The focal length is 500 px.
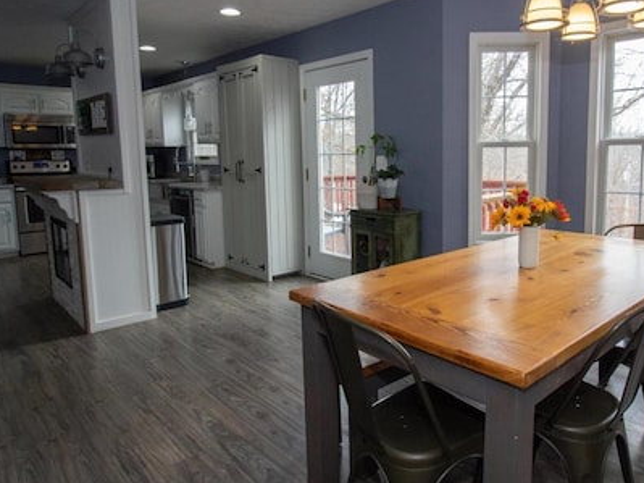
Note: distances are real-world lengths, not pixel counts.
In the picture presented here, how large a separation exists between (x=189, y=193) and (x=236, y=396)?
3.66m

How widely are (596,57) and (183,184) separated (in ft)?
15.4

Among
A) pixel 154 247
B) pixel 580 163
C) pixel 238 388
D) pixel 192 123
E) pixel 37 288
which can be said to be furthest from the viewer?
pixel 192 123

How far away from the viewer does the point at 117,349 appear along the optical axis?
3520 mm

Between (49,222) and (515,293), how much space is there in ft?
14.0

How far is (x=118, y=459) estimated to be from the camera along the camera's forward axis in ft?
7.58

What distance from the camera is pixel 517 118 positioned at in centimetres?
361

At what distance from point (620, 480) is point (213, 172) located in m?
5.63

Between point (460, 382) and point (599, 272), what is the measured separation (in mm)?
1050

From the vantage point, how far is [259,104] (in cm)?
483

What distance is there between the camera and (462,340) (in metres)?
1.36

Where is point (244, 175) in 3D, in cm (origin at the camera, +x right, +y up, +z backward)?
(-78, 69, -523)

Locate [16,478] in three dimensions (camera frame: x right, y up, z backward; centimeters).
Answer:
(-122, -95, -223)

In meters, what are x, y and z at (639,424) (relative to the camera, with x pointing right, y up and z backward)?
(1.49, -0.85, -2.24)

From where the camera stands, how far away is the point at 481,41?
3.47 metres

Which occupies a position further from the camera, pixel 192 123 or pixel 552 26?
pixel 192 123

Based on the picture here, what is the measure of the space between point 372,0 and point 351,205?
1.80m

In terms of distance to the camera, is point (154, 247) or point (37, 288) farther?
point (37, 288)

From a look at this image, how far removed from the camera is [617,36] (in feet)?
10.4

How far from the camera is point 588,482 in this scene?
149 cm

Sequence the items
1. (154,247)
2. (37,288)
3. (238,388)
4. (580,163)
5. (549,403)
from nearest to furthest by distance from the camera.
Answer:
(549,403), (238,388), (580,163), (154,247), (37,288)

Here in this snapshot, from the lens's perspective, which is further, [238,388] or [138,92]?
[138,92]

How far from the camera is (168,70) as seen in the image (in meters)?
7.29
